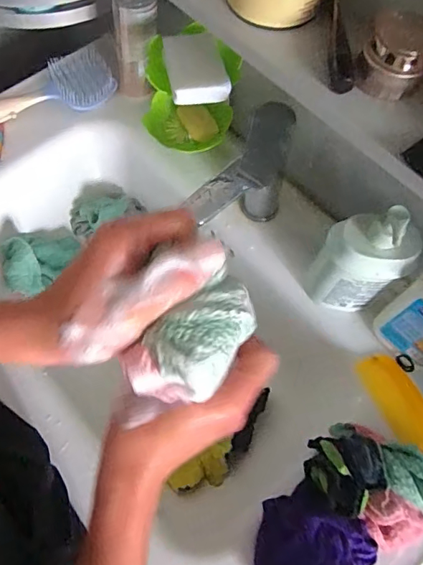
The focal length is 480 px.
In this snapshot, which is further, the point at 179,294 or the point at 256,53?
the point at 256,53

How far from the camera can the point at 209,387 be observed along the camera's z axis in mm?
267

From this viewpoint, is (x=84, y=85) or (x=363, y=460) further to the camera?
(x=84, y=85)

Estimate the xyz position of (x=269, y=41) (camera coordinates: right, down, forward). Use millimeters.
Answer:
(48, -205, 412)

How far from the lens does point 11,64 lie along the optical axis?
80.5 centimetres

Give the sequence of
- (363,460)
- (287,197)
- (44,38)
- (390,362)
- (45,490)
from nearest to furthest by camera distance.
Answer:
(45,490)
(363,460)
(390,362)
(287,197)
(44,38)

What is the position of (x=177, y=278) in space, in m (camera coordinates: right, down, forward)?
(-0.019, -0.002, 0.250)

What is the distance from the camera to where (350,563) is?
1.477ft

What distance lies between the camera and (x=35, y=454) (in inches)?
17.08

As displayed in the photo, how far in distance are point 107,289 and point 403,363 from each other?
0.43 m

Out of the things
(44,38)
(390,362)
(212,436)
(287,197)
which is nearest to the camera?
(212,436)

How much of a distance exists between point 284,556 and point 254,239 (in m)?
0.36

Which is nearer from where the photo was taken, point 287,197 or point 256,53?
point 256,53

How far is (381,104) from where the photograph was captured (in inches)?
15.42

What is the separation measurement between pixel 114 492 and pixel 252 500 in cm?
28.3

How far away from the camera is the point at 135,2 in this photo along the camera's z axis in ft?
1.86

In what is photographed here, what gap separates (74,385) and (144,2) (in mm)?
490

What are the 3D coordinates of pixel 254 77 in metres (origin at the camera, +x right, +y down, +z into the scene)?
(0.051, -0.259, 0.611)

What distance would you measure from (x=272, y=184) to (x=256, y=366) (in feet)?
1.18

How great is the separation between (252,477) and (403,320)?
23.7 cm

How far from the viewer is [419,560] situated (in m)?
0.50

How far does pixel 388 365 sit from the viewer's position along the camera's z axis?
0.57m

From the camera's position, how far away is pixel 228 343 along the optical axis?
267 mm
